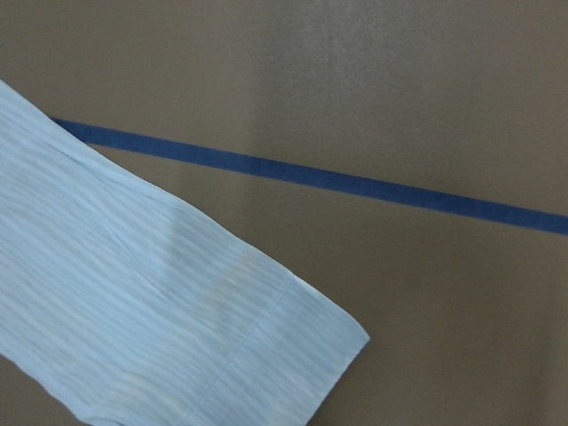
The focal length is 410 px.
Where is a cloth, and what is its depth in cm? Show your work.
Location: (146, 317)
Endpoints: (59, 398), (188, 204)
Apparent size = sqrt((188 - 59)**2 + (398 - 204)**2) = 233 px
Real size ~ 11.9 cm
Distance from the camera = focal length * real size / apparent size = 410 * 11.9 / 233 = 20.9 cm
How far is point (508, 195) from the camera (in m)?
0.21
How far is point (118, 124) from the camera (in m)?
0.22
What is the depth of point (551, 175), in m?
0.21
